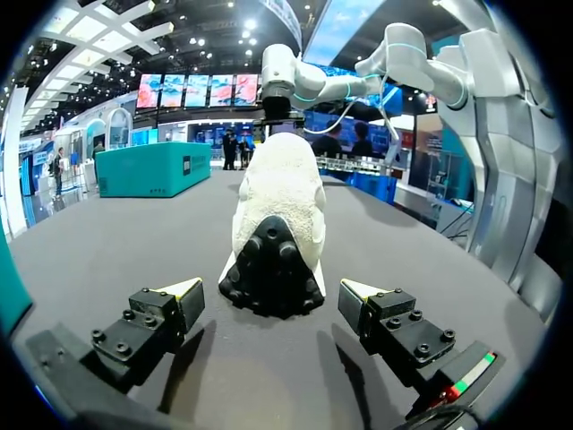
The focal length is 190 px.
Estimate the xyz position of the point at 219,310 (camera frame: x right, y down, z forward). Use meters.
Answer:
(-0.047, 0.074, 0.129)

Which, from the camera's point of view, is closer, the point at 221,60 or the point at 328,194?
the point at 328,194

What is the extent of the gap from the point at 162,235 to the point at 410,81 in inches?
25.84

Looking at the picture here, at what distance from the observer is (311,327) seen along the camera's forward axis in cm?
12.0

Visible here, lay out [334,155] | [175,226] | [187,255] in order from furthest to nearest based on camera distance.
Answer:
[334,155], [175,226], [187,255]

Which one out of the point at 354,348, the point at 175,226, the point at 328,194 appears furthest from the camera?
the point at 328,194

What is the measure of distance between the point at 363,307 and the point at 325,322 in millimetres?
64

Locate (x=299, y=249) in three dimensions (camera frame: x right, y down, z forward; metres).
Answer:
(0.011, 0.021, 0.113)

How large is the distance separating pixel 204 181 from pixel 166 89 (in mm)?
5540

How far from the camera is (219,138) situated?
16.696 feet

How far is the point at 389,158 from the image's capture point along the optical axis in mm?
2223

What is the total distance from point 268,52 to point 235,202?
0.470 m

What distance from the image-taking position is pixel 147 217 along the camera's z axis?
290 millimetres

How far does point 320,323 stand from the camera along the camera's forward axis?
4.84 inches

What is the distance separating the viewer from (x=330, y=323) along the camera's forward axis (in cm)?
12.3

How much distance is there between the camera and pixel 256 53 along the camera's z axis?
4050 mm

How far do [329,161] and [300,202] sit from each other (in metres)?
2.665

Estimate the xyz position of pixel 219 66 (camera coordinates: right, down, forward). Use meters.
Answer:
(-1.753, -4.270, 4.029)

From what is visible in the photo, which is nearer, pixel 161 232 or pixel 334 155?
pixel 161 232

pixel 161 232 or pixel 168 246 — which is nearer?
pixel 168 246

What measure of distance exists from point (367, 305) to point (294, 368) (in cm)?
6.2

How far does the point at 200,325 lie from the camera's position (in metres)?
0.111

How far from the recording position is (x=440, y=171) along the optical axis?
66.72 inches
